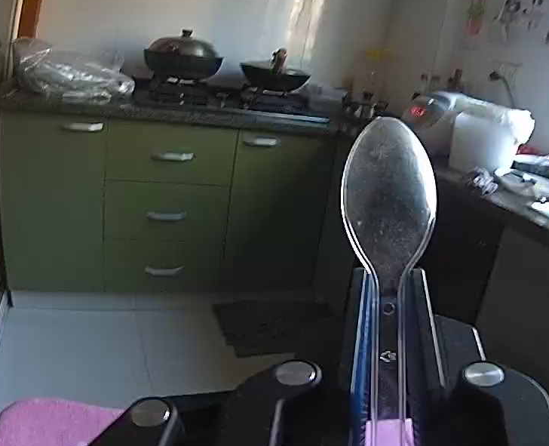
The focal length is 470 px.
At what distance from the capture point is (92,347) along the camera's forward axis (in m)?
1.53

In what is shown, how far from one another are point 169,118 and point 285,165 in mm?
475

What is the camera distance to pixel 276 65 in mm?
1692

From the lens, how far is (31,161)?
1.44 m

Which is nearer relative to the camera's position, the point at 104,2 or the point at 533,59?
the point at 533,59

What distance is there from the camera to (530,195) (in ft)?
3.52

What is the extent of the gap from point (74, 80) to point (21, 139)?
0.895 feet

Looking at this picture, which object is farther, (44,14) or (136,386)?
(44,14)

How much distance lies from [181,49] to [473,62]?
1203 millimetres

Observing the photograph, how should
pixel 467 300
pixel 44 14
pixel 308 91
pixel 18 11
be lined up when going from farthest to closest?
pixel 308 91
pixel 44 14
pixel 18 11
pixel 467 300

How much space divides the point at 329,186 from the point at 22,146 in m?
1.18

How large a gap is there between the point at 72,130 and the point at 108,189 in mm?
242

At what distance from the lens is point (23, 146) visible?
4.640 feet

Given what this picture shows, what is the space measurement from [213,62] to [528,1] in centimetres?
126.1

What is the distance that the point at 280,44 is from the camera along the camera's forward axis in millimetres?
2089

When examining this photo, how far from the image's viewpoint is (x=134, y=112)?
150.1 cm

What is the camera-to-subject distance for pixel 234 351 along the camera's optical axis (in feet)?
5.44

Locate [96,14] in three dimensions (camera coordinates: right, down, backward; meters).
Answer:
(-0.811, -0.846, -1.759)

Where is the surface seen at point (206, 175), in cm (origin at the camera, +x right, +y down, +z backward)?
(-24.9, -16.6, -166.4)

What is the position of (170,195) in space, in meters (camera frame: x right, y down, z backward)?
(-0.377, -0.090, -1.651)

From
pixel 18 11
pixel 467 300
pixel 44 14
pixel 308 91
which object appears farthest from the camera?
pixel 308 91

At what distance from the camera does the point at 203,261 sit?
1794mm
